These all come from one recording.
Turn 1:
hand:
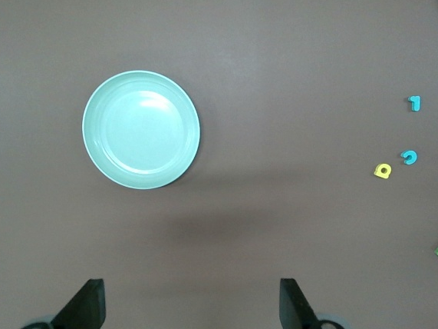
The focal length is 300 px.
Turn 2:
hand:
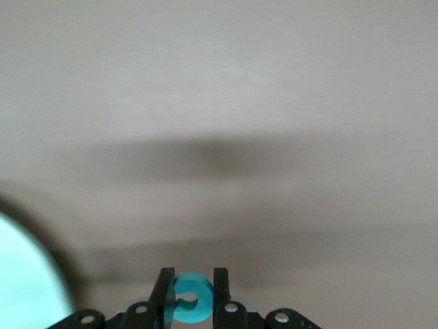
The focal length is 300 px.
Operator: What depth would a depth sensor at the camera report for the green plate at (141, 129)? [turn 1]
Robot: 51.4 centimetres.
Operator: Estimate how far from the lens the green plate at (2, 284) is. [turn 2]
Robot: 20.7 centimetres.
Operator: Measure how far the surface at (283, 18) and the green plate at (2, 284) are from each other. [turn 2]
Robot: 26.8 centimetres.
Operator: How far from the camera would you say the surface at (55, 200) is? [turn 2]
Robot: 20.5 centimetres.
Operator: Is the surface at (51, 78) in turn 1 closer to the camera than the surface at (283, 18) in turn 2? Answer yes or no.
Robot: No.
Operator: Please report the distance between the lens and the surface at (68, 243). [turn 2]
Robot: 21.0 centimetres.
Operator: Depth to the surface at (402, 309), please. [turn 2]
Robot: 22.4 centimetres.
